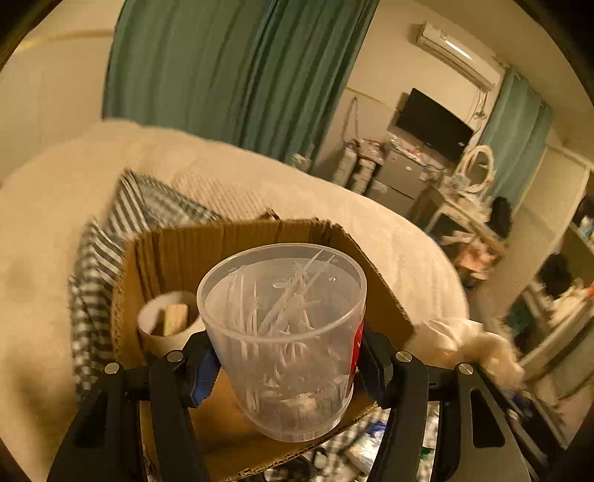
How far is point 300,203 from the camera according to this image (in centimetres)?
48.6

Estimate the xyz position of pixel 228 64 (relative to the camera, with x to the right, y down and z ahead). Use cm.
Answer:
(-48.9, -154.5, 133.8)

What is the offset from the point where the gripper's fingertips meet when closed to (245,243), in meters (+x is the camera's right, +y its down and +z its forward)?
(-0.051, -0.048, 0.142)

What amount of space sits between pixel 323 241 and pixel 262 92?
220.9 centimetres

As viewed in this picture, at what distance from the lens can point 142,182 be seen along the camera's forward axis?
1.335 ft

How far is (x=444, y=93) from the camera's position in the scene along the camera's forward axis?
4.278ft

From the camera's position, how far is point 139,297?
223 millimetres

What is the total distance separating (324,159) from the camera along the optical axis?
2.09 m

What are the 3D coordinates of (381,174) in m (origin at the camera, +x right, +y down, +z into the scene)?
(0.747, -0.642, 1.650)

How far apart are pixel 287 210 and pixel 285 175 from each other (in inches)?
6.39

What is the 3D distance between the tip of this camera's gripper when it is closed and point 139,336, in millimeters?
168

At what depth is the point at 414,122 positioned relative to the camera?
62.20 inches

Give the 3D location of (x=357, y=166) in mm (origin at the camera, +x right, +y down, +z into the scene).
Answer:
(550, -693, 1654)

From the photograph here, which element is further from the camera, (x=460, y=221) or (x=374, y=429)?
(x=460, y=221)

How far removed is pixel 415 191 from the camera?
166.7cm

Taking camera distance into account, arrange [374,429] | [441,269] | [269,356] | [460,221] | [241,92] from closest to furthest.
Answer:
[269,356], [374,429], [441,269], [460,221], [241,92]

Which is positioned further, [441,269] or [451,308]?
[441,269]

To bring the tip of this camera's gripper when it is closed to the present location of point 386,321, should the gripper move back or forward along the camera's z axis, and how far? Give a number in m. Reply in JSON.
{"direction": "forward", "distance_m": 0.110}

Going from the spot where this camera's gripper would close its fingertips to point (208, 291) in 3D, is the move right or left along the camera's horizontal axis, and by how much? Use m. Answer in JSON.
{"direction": "left", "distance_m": 0.031}

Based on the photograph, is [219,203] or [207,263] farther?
[219,203]

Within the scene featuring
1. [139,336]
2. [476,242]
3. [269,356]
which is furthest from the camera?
[476,242]

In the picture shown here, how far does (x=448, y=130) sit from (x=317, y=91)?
4.243ft

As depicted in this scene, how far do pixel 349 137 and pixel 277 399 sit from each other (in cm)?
221.3

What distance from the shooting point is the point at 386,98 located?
1.57 meters

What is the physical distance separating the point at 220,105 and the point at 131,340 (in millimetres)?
2069

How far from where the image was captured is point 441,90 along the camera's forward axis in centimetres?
129.4

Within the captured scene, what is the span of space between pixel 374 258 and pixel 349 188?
1446 millimetres
